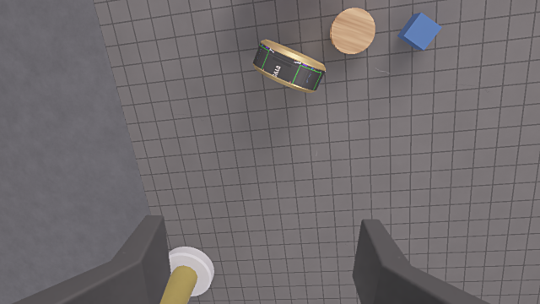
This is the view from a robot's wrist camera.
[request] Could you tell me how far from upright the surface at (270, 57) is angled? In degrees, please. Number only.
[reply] 57
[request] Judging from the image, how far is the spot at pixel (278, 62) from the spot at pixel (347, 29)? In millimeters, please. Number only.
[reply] 106
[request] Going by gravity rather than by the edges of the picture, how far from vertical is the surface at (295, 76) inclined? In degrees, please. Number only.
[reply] 74
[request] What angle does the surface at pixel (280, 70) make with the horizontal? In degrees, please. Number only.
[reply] 8
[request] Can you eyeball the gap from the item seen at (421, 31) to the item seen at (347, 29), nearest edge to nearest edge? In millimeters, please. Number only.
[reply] 32
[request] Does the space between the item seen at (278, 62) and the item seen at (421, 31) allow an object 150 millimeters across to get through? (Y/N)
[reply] N
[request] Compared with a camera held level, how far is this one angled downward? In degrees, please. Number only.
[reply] 70
